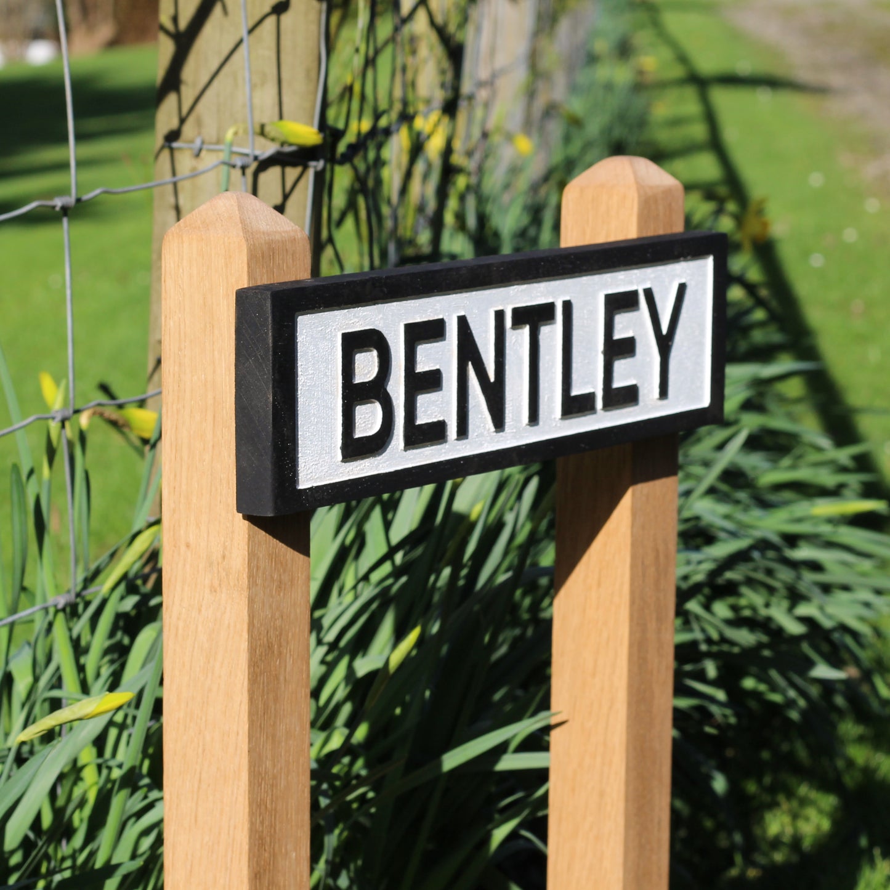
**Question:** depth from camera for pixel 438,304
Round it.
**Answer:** Its depth is about 102 cm.

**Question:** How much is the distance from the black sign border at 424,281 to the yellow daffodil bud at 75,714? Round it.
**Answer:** About 35 cm apart.

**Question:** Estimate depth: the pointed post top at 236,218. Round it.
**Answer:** It's about 95 cm away.

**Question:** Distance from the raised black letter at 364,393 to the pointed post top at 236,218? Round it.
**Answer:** roughly 12 cm

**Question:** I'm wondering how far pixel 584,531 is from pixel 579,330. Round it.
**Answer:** I get 17 cm.

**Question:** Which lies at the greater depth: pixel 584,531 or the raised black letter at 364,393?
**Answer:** That would be pixel 584,531.

